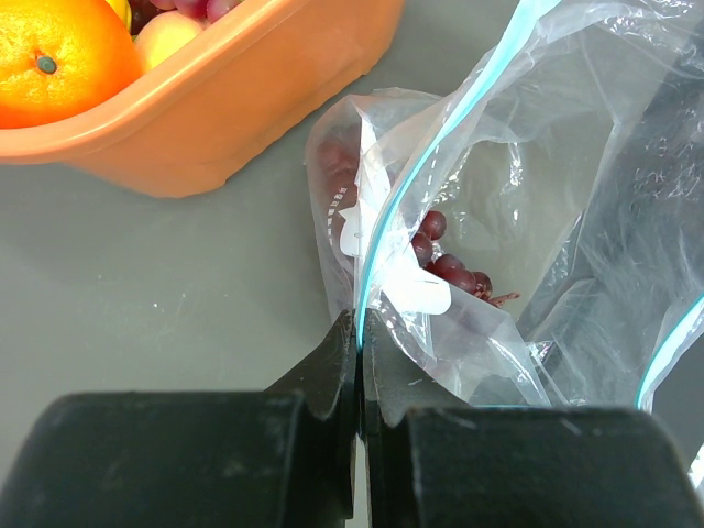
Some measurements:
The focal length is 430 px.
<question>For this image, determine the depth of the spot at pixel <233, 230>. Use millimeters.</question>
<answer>I'd say 308 mm.</answer>
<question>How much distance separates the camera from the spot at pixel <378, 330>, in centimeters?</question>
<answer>It's 12.6 cm away.</answer>
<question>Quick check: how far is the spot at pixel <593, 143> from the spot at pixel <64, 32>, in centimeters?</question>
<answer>Best guess: 32.8 cm.</answer>
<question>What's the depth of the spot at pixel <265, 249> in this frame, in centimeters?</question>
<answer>I'd estimate 30.8 cm.</answer>
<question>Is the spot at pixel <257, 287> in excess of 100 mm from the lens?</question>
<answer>yes</answer>
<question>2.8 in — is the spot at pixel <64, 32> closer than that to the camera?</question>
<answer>no</answer>
